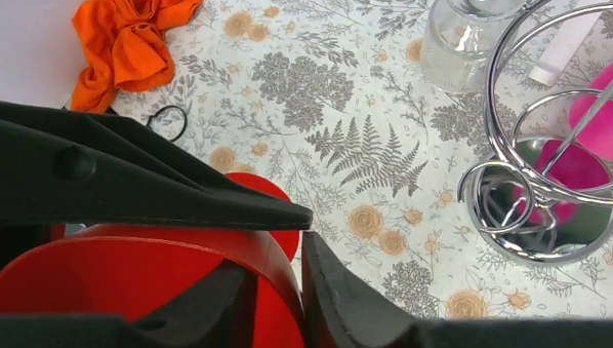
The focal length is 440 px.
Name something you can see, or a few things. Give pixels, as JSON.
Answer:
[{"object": "wine glass rack", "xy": [562, 237]}, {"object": "red wine glass", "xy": [142, 279]}]

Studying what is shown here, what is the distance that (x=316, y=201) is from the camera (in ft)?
1.845

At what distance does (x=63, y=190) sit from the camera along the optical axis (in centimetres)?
9.7

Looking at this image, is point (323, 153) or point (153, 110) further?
point (153, 110)

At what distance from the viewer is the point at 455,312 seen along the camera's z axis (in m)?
0.480

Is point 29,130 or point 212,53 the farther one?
point 212,53

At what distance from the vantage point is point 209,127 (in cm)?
63.5

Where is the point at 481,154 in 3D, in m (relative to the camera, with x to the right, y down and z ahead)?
(0.205, -0.023, 0.533)

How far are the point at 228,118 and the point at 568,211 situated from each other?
1.423ft

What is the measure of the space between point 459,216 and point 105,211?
47.0 centimetres

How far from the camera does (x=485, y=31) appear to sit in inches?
12.56

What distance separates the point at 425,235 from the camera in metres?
0.518

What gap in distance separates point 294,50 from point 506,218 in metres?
0.357

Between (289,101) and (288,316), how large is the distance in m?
0.522

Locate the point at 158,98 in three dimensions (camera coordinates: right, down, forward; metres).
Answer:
(-0.229, -0.117, 0.674)

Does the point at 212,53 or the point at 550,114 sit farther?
the point at 212,53

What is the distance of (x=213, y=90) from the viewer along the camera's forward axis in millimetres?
653

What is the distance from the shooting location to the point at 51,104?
0.700 meters
